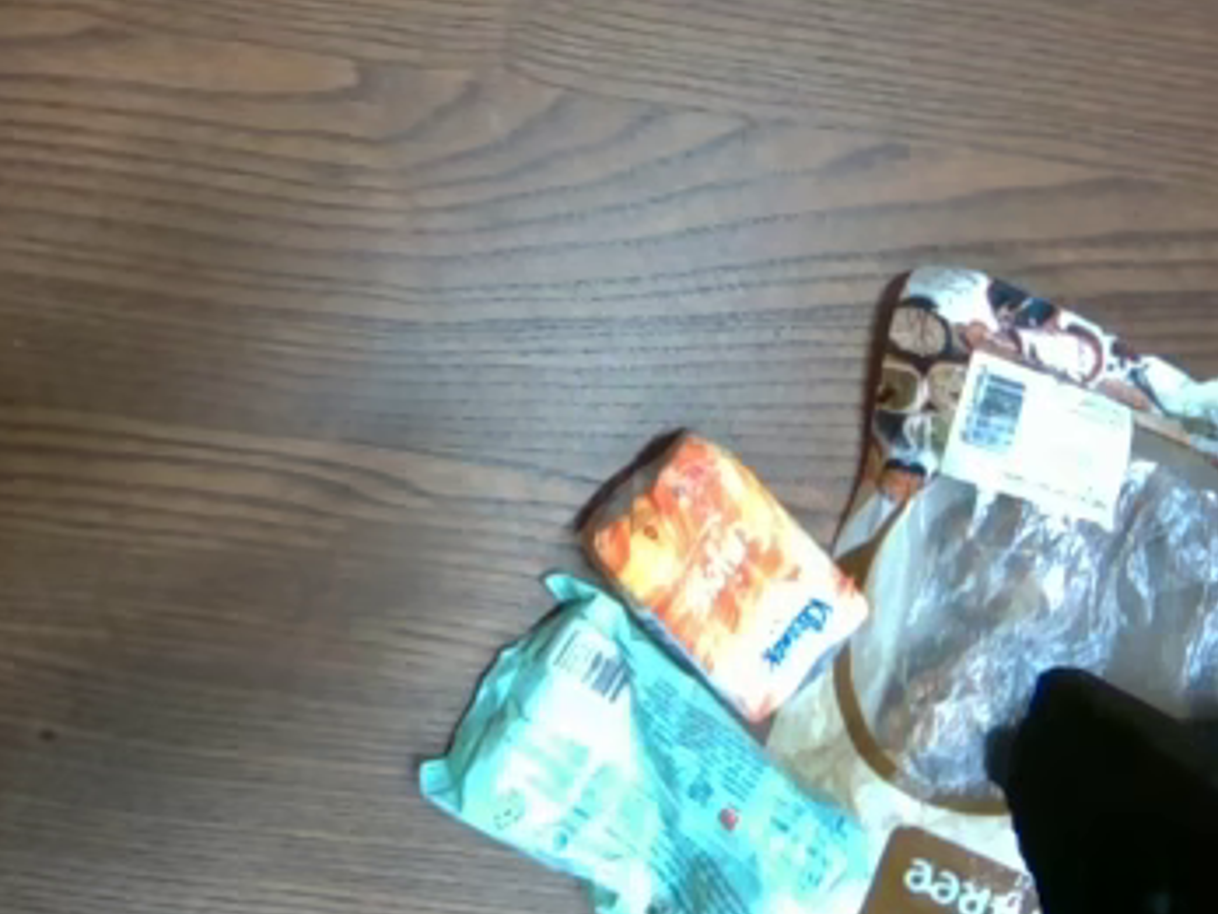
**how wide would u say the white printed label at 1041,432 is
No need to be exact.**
About 50 mm, judging by the image.

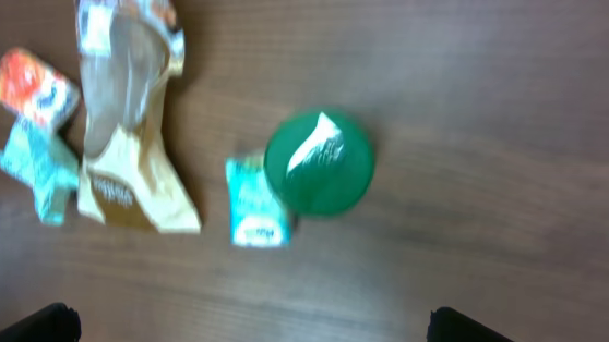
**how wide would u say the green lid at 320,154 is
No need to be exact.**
About 63 mm, judging by the image.

